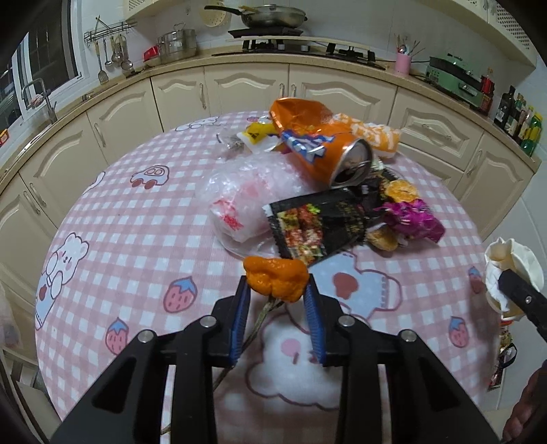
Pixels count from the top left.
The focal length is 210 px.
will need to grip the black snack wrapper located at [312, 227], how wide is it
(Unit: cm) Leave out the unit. 5.0
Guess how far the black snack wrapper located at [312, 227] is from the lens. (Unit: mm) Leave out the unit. 156
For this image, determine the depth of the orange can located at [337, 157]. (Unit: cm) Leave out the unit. 14.5
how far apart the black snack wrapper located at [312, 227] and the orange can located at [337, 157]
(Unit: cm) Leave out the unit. 5.5
